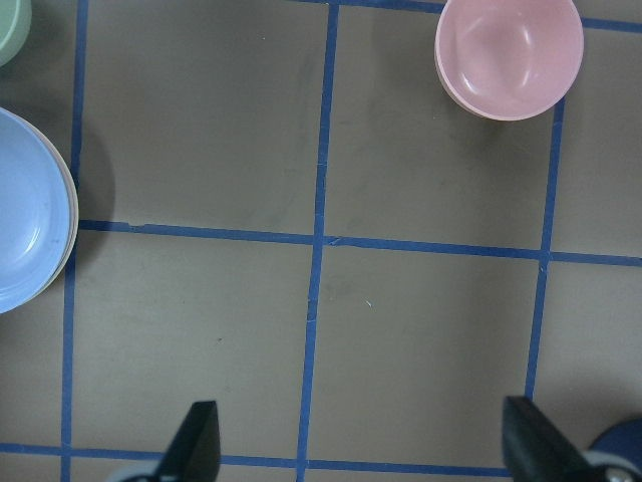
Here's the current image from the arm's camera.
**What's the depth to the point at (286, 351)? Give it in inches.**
19.1

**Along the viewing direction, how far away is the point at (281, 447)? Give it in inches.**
19.4

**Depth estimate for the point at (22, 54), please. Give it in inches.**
17.9

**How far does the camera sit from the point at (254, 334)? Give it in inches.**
19.0

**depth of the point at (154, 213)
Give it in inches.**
18.5

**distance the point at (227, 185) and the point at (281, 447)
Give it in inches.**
11.0

